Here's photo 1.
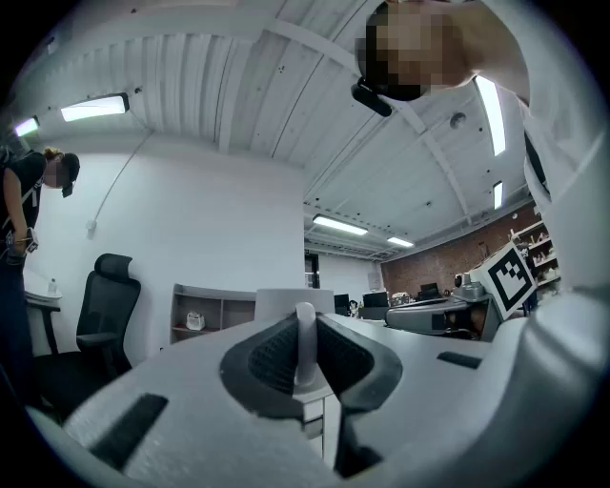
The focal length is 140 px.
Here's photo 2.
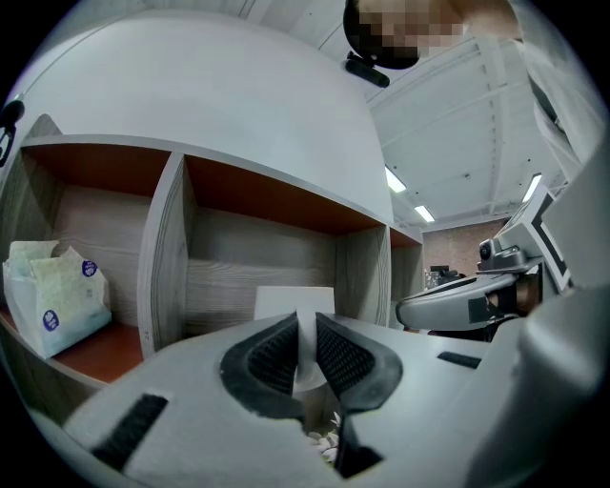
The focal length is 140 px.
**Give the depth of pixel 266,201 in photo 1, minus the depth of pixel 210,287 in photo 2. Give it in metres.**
1.17 m.

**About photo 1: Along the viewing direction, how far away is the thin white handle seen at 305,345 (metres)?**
0.10 m.

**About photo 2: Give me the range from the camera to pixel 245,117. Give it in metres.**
0.26 m.

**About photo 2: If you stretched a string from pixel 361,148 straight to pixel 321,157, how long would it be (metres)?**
0.28 m.

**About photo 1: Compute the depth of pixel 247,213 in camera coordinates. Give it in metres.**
1.23 m.

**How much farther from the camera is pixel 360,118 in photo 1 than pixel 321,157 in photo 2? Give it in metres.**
0.83 m.

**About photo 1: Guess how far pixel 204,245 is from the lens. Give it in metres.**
0.97 m.

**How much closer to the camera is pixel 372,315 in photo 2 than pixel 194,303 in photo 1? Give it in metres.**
0.56 m.

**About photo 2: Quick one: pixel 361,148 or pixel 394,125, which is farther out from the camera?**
Pixel 394,125.

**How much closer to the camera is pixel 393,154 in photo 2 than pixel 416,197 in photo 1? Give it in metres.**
0.52 m.

